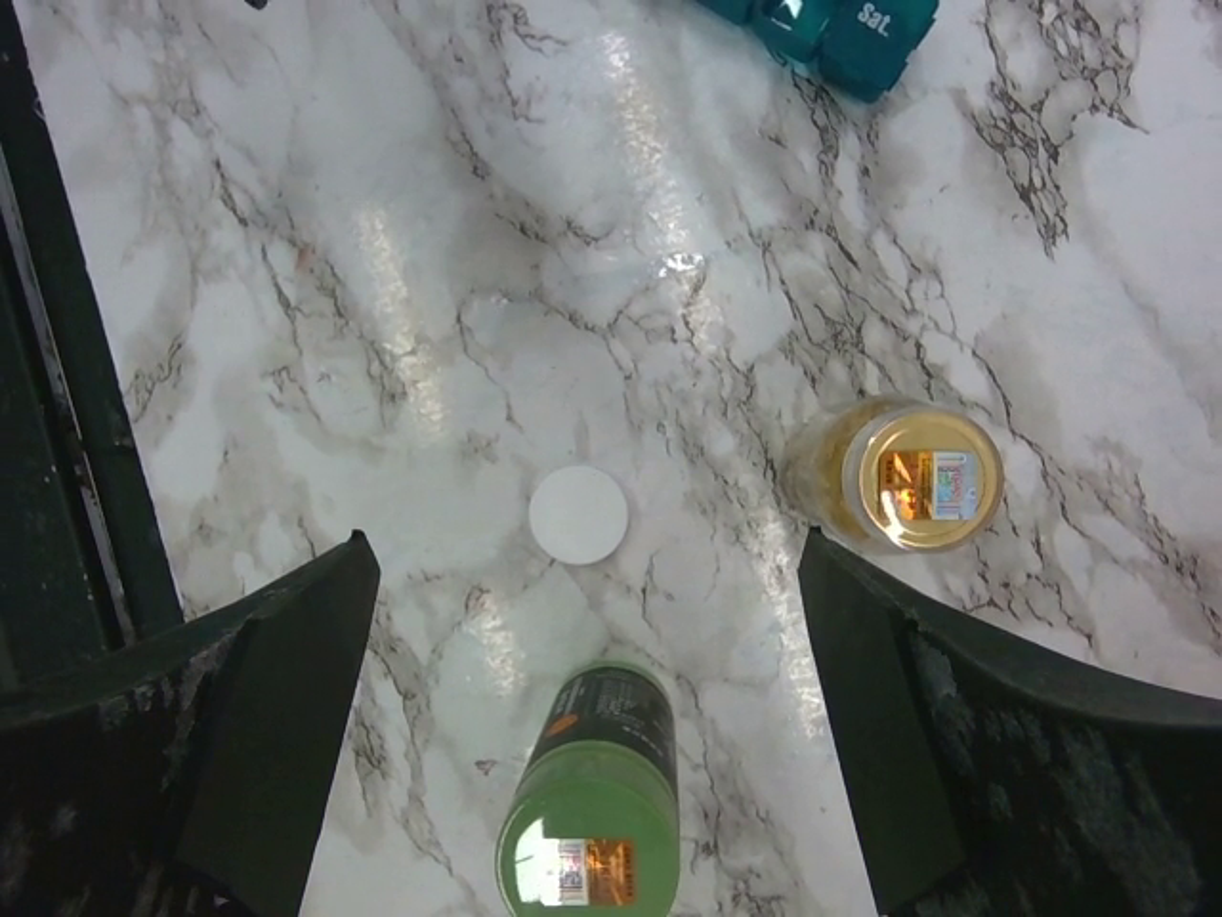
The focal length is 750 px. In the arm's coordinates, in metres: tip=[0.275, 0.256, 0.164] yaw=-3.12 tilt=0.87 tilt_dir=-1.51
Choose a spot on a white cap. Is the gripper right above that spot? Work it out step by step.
White cap: pixel (579, 507)
Where the gripper would land: (617, 514)
Offset right in the image: about -0.015 m
Offset up in the image: about 0.002 m
Image right, in the arm's axes = (cos(yaw), sin(yaw)) = (cos(-3.12), sin(-3.12)) = (-1.000, -0.022)
Image up, in the arm's axes = (-sin(yaw), cos(yaw)) = (0.022, -1.000)
Move = offset right * image right + offset up * image up = -0.015 * (-1.000, -0.022) + 0.002 * (0.022, -1.000) = (0.015, -0.002) m
Goal = tip + move = (0.275, 0.256) + (0.015, -0.002) = (0.290, 0.254) m
Length of the move = sqrt(0.015^2 + (-0.002)^2) = 0.015 m
Lined up (within 0.02 m)? 0.015 < 0.02, so yes
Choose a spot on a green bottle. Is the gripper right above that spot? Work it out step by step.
Green bottle: pixel (587, 845)
Where the gripper would land: (617, 514)
Offset right in the image: about -0.005 m
Offset up in the image: about -0.081 m
Image right, in the arm's axes = (cos(yaw), sin(yaw)) = (cos(-3.12), sin(-3.12)) = (-1.000, -0.022)
Image up, in the arm's axes = (-sin(yaw), cos(yaw)) = (0.022, -1.000)
Move = offset right * image right + offset up * image up = -0.005 * (-1.000, -0.022) + (-0.081) * (0.022, -1.000) = (0.003, 0.081) m
Goal = tip + move = (0.275, 0.256) + (0.003, 0.081) = (0.278, 0.337) m
Length of the move = sqrt(0.003^2 + 0.081^2) = 0.081 m
Lined up (within 0.02 m)? 0.081 >= 0.02, so no
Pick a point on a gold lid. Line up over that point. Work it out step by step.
Gold lid: pixel (930, 476)
Where the gripper would land: (617, 514)
Offset right in the image: about 0.086 m
Offset up in the image: about 0.015 m
Image right, in the arm's axes = (cos(yaw), sin(yaw)) = (cos(-3.12), sin(-3.12)) = (-1.000, -0.022)
Image up, in the arm's axes = (-sin(yaw), cos(yaw)) = (0.022, -1.000)
Move = offset right * image right + offset up * image up = 0.086 * (-1.000, -0.022) + 0.015 * (0.022, -1.000) = (-0.086, -0.017) m
Goal = tip + move = (0.275, 0.256) + (-0.086, -0.017) = (0.189, 0.239) m
Length of the move = sqrt((-0.086)^2 + (-0.017)^2) = 0.088 m
Lined up before the move (within 0.02 m)? 0.088 >= 0.02, so no
